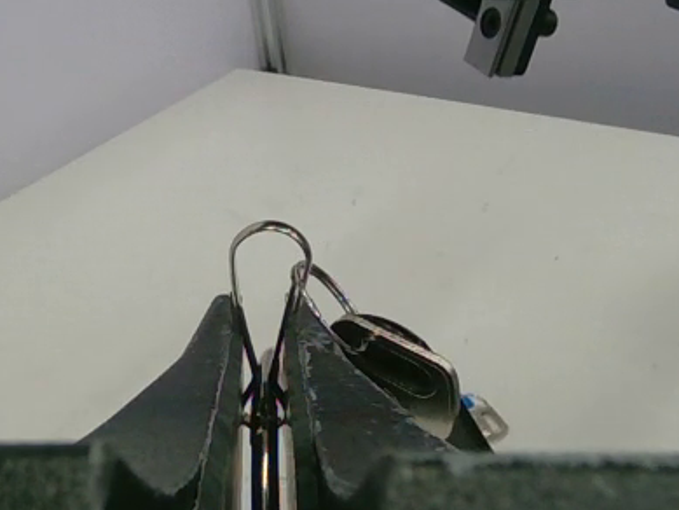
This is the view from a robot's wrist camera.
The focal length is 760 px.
What's the depth to the point at <339, 119>?
Answer: 80.5 cm
Find the depth of the point at <177, 332>.
Answer: 54.2 cm
Which has the larger distance to the camera, the point at <372, 280> or the point at <433, 170>?
Answer: The point at <433, 170>
